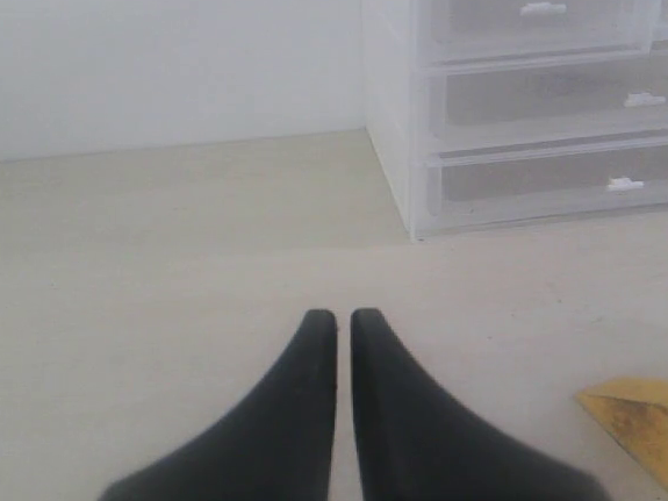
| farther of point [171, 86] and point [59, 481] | Point [171, 86]. |
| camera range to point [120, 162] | 0.650 m. |
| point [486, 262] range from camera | 0.456 m. |
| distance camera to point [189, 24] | 0.597 m. |
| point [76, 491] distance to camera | 0.316 m. |
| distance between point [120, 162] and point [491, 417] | 0.498 m. |
